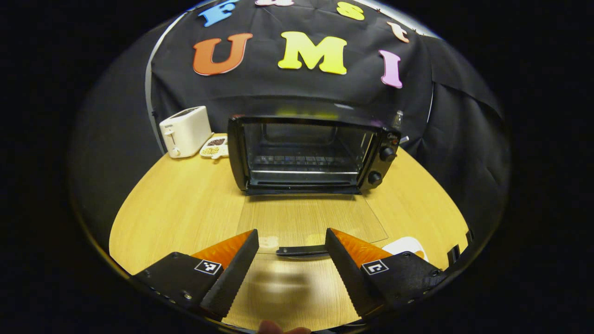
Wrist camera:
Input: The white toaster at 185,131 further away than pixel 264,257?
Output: yes
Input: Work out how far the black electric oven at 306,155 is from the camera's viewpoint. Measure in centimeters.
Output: 38.7 centimetres
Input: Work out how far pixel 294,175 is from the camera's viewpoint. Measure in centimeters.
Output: 31.8 centimetres
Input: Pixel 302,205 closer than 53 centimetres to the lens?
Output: yes
